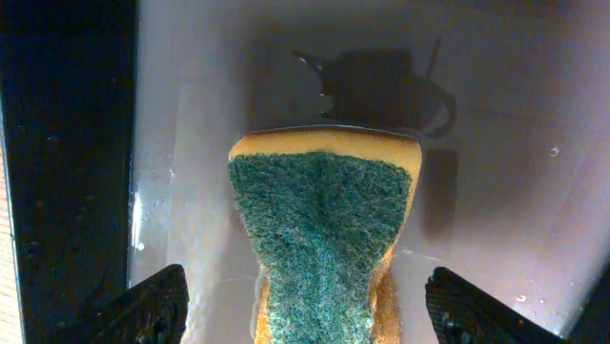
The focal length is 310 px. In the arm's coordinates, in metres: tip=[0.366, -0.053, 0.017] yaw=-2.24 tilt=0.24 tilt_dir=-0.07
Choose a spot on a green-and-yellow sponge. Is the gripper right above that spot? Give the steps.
Green-and-yellow sponge: pixel (319, 239)
Going straight down, the gripper lands at: (304, 281)
Gap right in the picture ≈ 0.005 m
Gap up in the picture ≈ 0.018 m
Picture right, in the arm's axes = (cos(yaw), sin(yaw)) = (cos(-2.24), sin(-2.24)) = (-0.620, -0.784)
Picture up, in the arm's axes = (-sin(yaw), cos(yaw)) = (0.784, -0.620)
Move = gap right × picture right + gap up × picture up = 0.005 × (-0.620, -0.784) + 0.018 × (0.784, -0.620) = (0.011, -0.015) m
Target = tip + move = (0.366, -0.053) + (0.011, -0.015) = (0.377, -0.068) m
Distance to move = √(0.011² + (-0.015)²) = 0.019 m
Lined up (within 0.02 m)? 0.019 < 0.02, so yes
